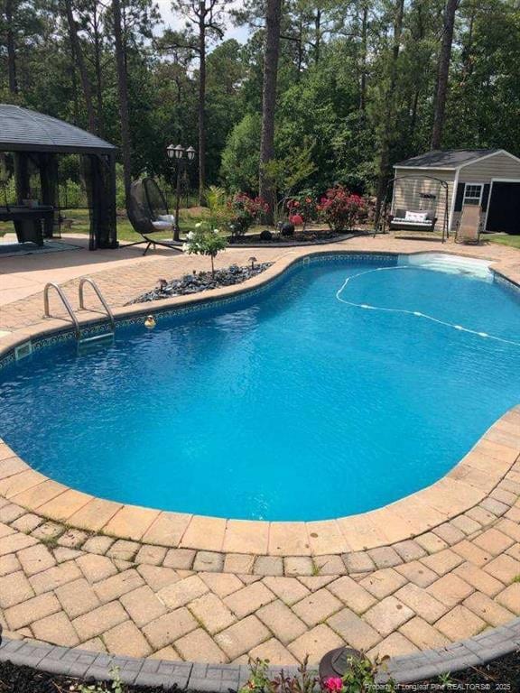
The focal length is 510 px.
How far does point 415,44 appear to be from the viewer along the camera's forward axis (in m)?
21.7

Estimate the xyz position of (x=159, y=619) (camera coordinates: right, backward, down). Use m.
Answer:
(-0.52, -2.68, 1.42)

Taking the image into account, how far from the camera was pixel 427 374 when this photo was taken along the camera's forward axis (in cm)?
739

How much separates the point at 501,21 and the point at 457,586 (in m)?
29.5

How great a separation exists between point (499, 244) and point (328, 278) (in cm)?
758

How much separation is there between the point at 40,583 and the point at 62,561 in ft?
0.63

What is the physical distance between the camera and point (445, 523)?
3559 mm

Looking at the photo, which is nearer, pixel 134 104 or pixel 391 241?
pixel 391 241

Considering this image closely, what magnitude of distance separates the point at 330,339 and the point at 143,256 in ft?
21.4

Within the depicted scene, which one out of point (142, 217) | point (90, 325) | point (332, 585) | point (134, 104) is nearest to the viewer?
point (332, 585)

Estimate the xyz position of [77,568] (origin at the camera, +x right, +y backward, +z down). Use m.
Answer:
(-1.07, -3.03, 1.31)

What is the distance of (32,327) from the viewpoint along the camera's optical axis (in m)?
7.38

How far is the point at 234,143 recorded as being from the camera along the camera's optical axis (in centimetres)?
2673

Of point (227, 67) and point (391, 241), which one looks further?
point (227, 67)

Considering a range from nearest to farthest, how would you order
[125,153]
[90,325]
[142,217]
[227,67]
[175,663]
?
[175,663] → [90,325] → [142,217] → [125,153] → [227,67]

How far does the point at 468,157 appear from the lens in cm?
1916

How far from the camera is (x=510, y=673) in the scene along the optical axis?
238 cm

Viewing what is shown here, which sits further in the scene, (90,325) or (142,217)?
(142,217)

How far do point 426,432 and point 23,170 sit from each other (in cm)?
1415

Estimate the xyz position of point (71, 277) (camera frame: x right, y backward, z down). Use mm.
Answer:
(-3896, -10656, -1429)

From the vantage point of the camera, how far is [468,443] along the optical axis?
5672mm

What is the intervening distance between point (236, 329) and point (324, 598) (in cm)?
650

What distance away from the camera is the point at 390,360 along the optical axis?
785 centimetres
